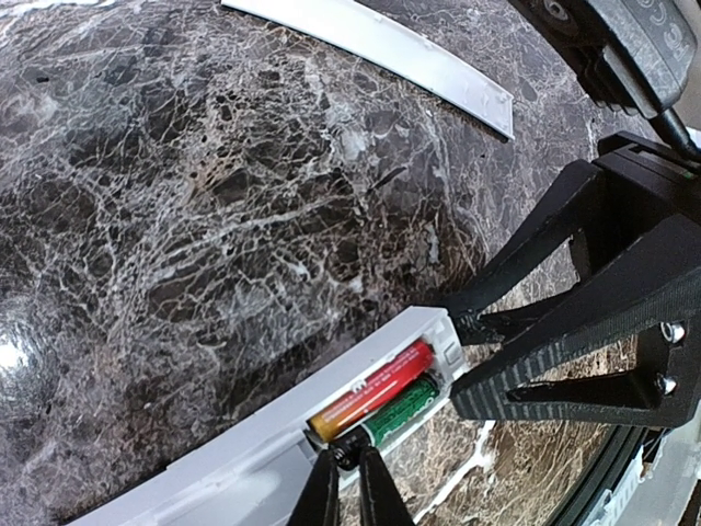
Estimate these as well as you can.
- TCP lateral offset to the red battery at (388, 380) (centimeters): right 1.1
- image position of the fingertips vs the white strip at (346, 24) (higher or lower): lower
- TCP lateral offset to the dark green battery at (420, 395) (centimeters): right 2.2
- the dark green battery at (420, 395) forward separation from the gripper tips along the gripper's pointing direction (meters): 0.021
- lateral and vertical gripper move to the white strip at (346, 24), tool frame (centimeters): left 0.1, up 12.3
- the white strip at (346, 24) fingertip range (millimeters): 159
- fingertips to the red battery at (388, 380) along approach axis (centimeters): 2.1
